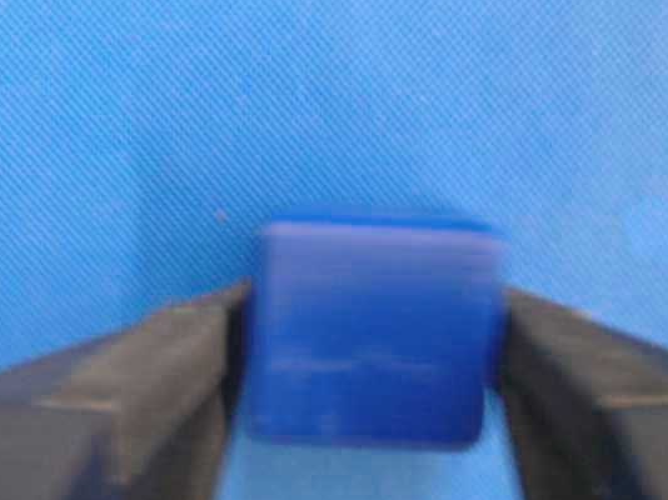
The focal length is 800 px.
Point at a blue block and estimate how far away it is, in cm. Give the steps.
Pixel: (378, 309)
Edges: (252, 325), (499, 332)
Apparent size = √((499 − 252)² + (332 − 325)²) = 247 px
Actual size ≈ 4.2 cm
Depth = focal length × actual size / apparent size = 800 × 4.2 / 247 = 13.6 cm
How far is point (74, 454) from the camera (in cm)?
9.0
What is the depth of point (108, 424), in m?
0.094
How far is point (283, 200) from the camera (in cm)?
16.9
